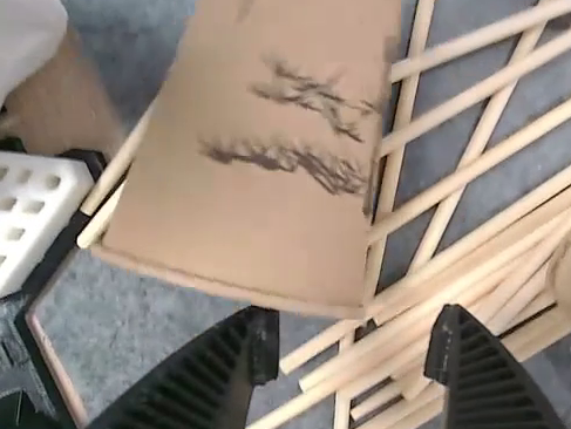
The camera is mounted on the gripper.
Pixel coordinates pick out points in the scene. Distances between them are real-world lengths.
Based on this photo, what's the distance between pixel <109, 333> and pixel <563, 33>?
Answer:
roughly 19 centimetres
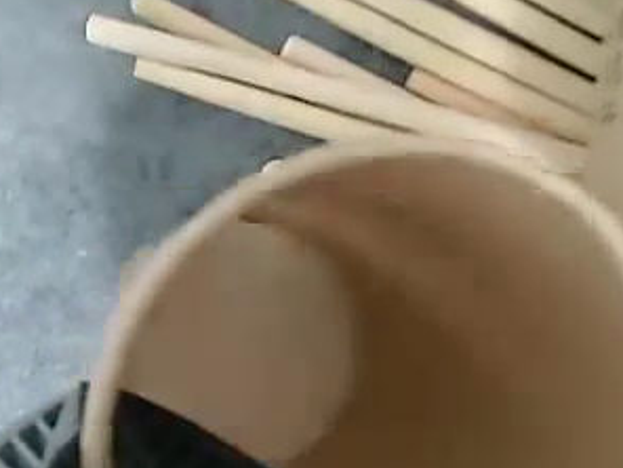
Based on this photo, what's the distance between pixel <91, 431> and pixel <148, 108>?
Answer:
roughly 10 centimetres
